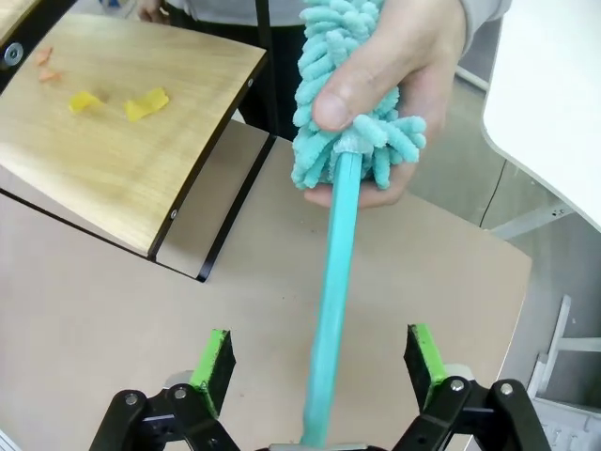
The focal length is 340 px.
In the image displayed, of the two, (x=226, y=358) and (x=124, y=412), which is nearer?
(x=124, y=412)

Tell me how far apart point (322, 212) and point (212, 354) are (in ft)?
1.000

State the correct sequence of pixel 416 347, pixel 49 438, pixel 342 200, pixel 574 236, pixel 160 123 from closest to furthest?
pixel 416 347 < pixel 342 200 < pixel 160 123 < pixel 49 438 < pixel 574 236

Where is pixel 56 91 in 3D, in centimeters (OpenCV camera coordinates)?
(-24.6, -14.3, 25.9)

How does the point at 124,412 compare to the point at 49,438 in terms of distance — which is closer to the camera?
the point at 124,412

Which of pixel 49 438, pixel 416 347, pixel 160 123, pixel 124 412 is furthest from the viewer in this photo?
pixel 49 438

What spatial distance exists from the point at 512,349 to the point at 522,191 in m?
0.753

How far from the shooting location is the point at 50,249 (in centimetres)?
38.4

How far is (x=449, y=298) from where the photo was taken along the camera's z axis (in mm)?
388

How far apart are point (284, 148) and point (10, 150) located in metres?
0.325

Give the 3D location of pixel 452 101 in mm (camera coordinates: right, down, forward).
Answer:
(759, -651, 1478)

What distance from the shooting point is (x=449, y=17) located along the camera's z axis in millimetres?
134

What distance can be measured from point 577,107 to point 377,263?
56.2 centimetres

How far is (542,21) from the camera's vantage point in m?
0.540

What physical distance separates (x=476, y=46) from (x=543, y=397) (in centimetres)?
188.6

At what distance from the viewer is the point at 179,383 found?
96 mm

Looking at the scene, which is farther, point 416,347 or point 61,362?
point 61,362

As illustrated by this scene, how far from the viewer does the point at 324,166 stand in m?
0.166

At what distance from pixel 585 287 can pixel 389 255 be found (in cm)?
171.5

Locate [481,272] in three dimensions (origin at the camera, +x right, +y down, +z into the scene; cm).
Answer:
(23.8, 5.1, 39.7)

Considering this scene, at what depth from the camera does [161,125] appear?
25.0 centimetres

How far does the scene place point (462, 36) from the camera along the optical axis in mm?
150

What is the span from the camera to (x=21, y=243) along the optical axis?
38.3cm
